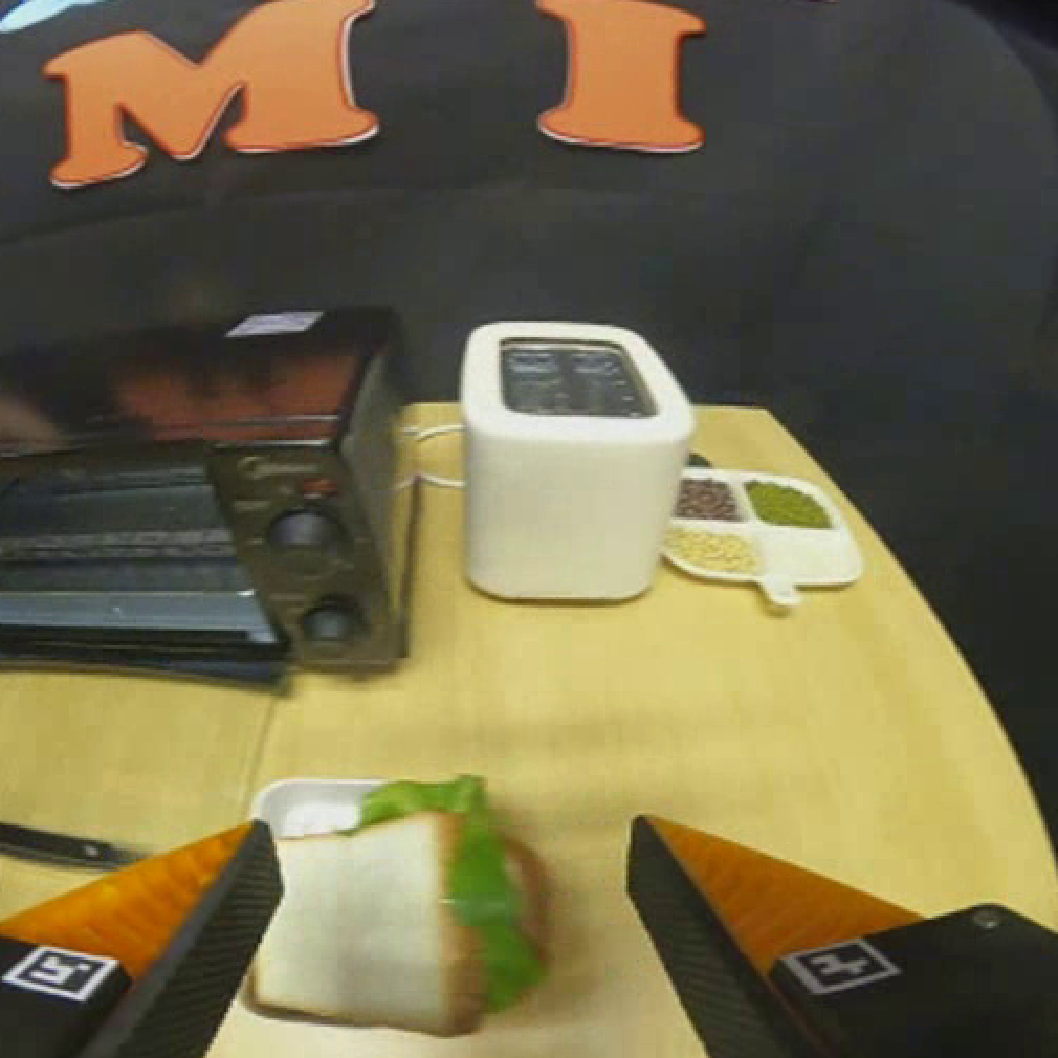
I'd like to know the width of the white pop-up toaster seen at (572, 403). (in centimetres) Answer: 11.8 centimetres
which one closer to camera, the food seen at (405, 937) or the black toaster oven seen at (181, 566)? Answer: The closer one is the food.
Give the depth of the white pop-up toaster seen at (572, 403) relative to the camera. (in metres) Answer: It's roughly 0.356 metres from the lens.
